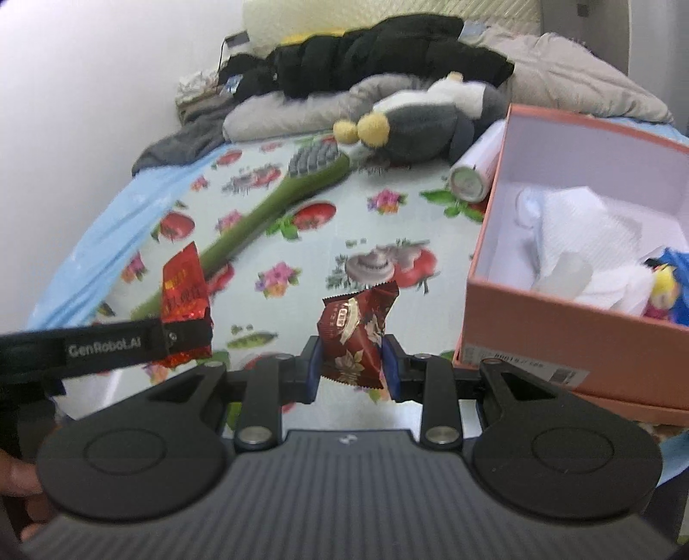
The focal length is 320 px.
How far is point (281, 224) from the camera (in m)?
0.460
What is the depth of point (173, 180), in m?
0.695
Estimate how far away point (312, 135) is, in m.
0.682
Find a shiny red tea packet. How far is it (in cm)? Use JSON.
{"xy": [352, 322], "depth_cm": 13.8}
